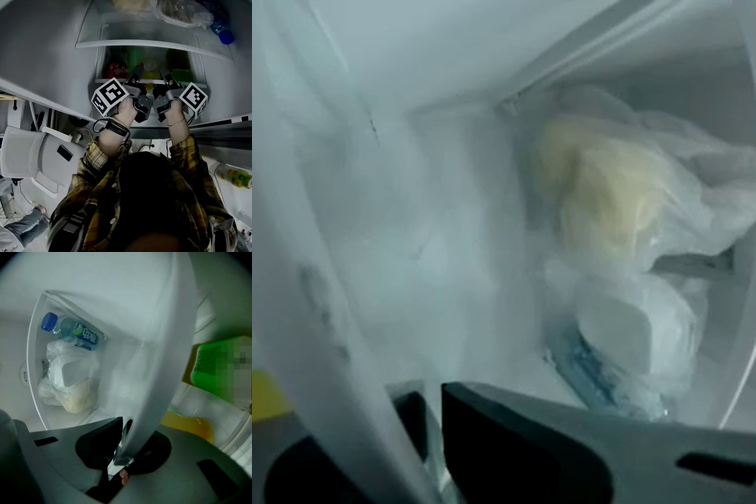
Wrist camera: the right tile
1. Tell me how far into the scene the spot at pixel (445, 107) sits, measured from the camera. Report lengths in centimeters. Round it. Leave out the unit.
29
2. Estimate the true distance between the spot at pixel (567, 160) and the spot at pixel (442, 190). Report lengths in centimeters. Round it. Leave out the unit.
15
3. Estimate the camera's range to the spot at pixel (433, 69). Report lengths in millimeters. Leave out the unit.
177
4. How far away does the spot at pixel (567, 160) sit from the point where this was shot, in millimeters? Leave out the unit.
261
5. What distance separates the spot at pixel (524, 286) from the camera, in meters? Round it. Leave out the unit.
0.40
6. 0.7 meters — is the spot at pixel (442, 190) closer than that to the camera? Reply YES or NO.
YES.
